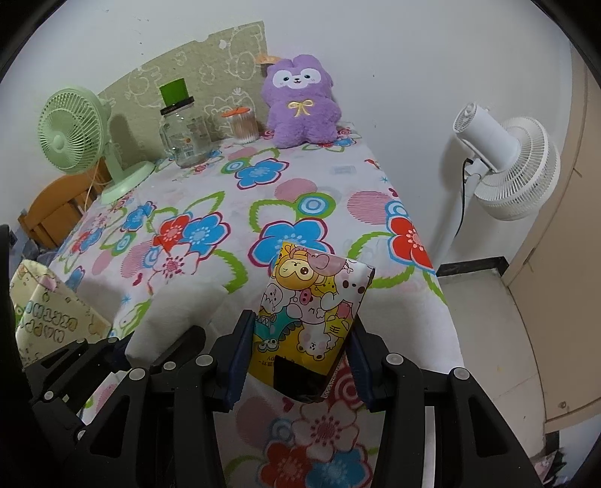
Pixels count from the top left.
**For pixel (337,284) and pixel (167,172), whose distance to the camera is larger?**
Pixel (167,172)

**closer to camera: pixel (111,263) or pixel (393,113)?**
Pixel (111,263)

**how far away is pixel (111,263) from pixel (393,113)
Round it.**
0.65 meters

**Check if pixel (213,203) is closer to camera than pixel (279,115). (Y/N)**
Y

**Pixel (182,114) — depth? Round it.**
0.34 meters

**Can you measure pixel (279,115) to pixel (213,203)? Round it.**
0.21 meters

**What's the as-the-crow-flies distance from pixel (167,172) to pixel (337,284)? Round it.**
0.49 meters

